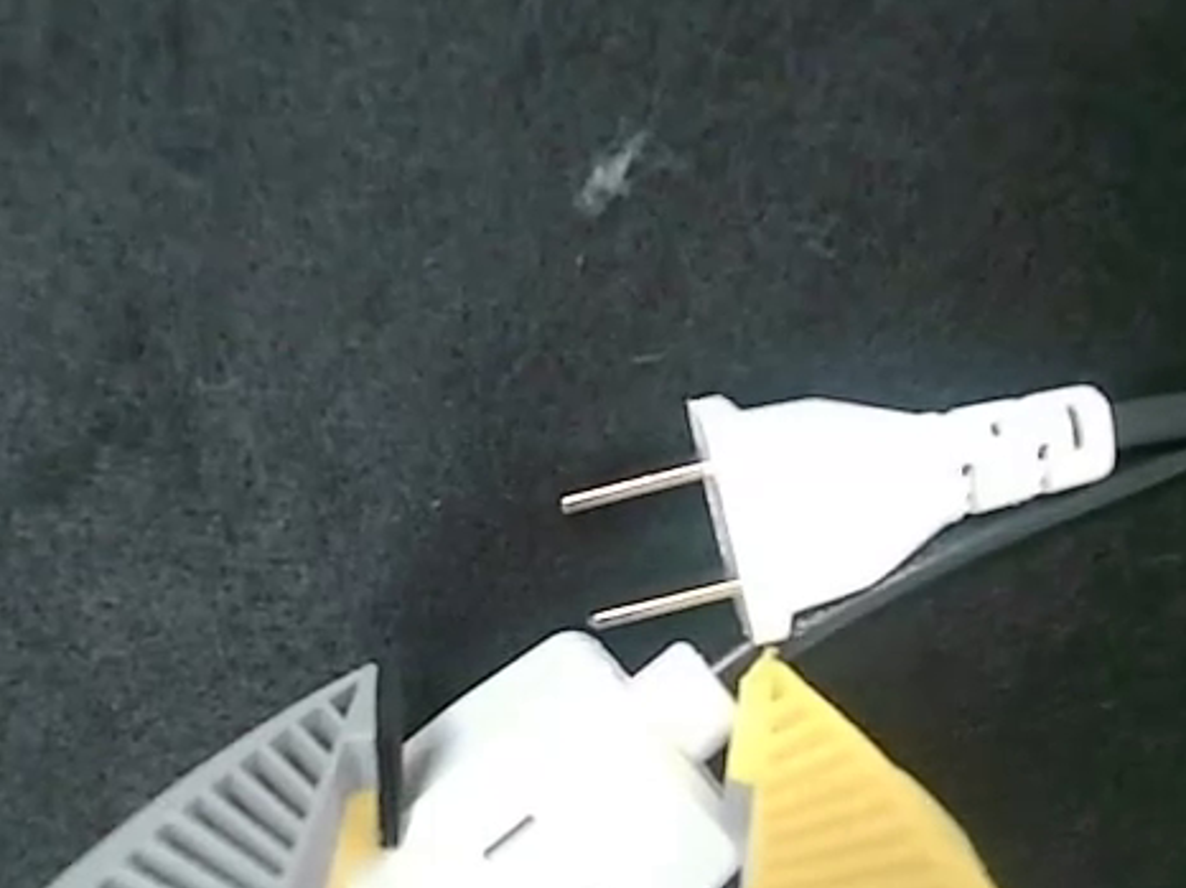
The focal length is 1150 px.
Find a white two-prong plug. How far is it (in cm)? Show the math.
Location: (825, 489)
Endpoints: (836, 401), (843, 597)
Apparent span = √((843 - 836)² + (597 - 401)²) = 196 px
Physical span ≈ 1.9 cm
Depth = focal length × physical span / apparent span = 1150 × 1.9 / 196 = 11.1 cm
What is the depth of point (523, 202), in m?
0.117
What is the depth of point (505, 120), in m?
0.115
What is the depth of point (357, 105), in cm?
11.5
